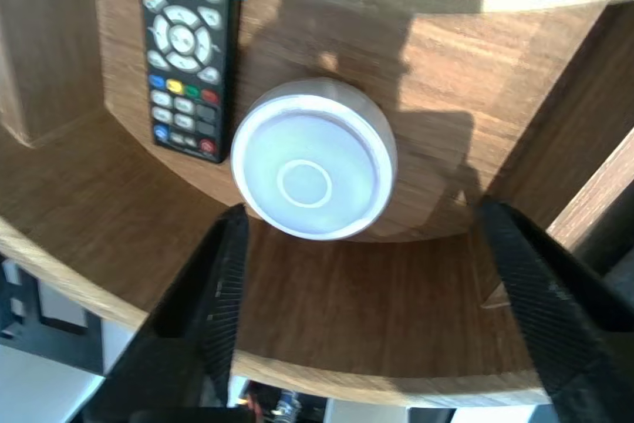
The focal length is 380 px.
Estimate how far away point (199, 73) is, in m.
0.216
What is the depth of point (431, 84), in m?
0.203
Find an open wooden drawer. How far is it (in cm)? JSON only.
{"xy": [340, 328], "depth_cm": 21.3}
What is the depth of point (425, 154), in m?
0.224
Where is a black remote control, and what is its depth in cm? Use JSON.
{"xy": [184, 76], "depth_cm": 21.9}
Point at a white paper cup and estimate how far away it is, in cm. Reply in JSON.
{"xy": [313, 170], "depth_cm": 17.9}
